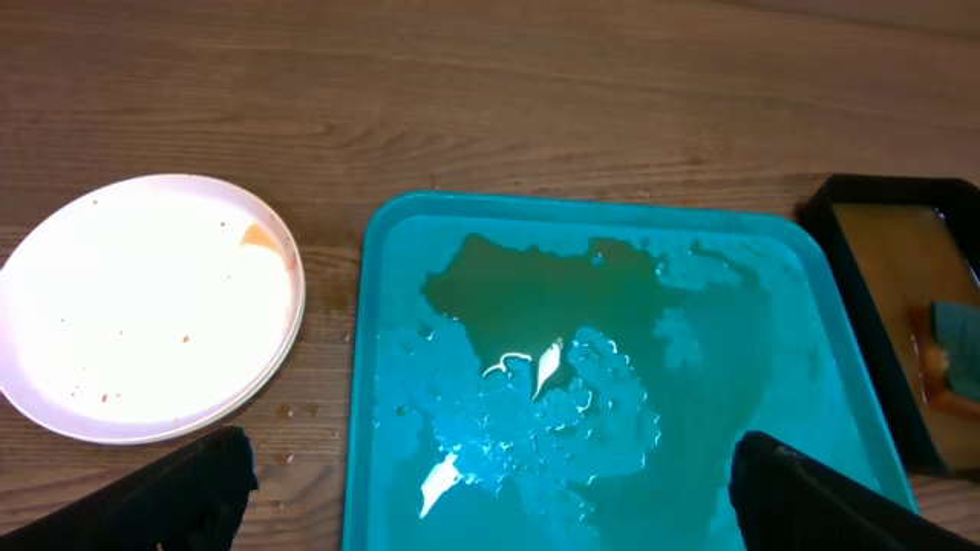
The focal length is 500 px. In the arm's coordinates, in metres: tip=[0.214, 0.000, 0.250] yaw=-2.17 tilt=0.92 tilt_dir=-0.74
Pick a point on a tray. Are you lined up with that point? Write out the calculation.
Tray: pixel (720, 446)
Going straight down, the gripper lands at: (416, 495)
Error right in the image ≈ 0.225 m
Error up in the image ≈ 0.037 m
Image right, in the arm's axes = (cos(yaw), sin(yaw)) = (cos(-2.17), sin(-2.17)) = (-0.564, -0.826)
Image up, in the arm's axes = (-sin(yaw), cos(yaw)) = (0.826, -0.564)
Move = error right × image right + error up × image up = 0.225 × (-0.564, -0.826) + 0.037 × (0.826, -0.564) = (-0.096, -0.207) m
Target = tip + move = (0.214, 0.000) + (-0.096, -0.207) = (0.118, -0.207) m
Length of the move = √((-0.096)² + (-0.207)²) = 0.228 m
Lined up (within 0.02 m)? 0.228 ≥ 0.02, so no
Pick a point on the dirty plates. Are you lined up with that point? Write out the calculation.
Dirty plates: pixel (146, 308)
Going straight down, the gripper lands at: (416, 495)
Error right in the image ≈ -0.193 m
Error up in the image ≈ 0.115 m
Image right, in the arm's axes = (cos(yaw), sin(yaw)) = (cos(-2.17), sin(-2.17)) = (-0.564, -0.826)
Image up, in the arm's axes = (-sin(yaw), cos(yaw)) = (0.826, -0.564)
Move = error right × image right + error up × image up = -0.193 × (-0.564, -0.826) + 0.115 × (0.826, -0.564) = (0.204, 0.095) m
Target = tip + move = (0.214, 0.000) + (0.204, 0.095) = (0.418, 0.095) m
Length of the move = √(0.204² + 0.095²) = 0.225 m
Lined up (within 0.02 m)? 0.225 ≥ 0.02, so no
